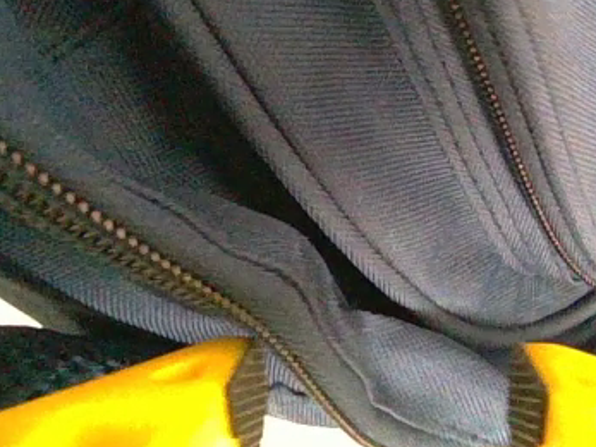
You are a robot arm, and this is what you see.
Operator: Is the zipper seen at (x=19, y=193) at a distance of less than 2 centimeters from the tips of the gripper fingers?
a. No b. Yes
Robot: a.
